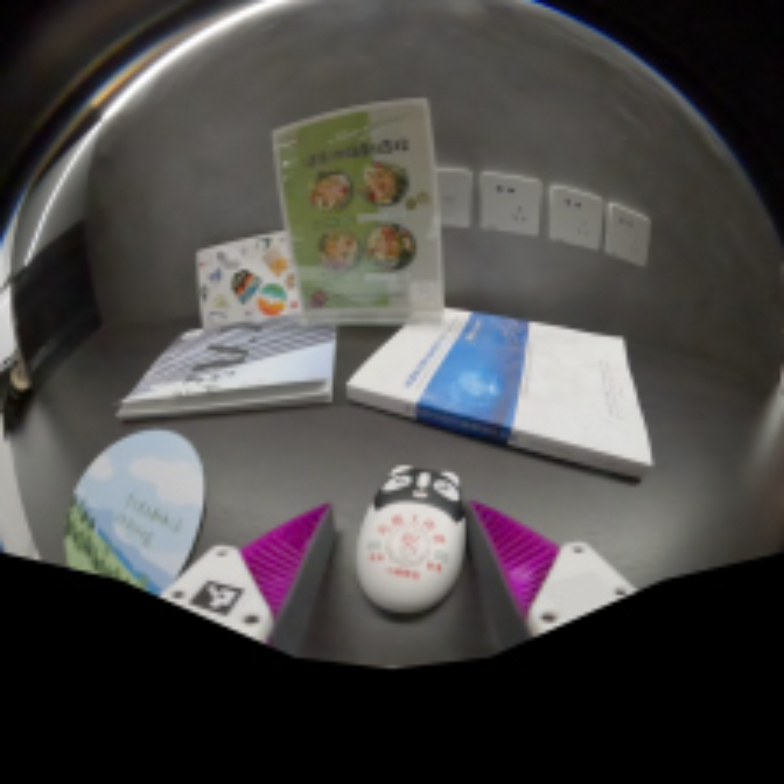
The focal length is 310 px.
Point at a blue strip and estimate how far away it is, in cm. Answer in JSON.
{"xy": [474, 390], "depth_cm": 27.7}
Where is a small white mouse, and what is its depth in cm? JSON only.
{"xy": [411, 537], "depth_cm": 12.7}
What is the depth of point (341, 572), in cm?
16.5
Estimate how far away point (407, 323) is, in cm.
39.8
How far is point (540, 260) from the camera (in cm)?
38.7
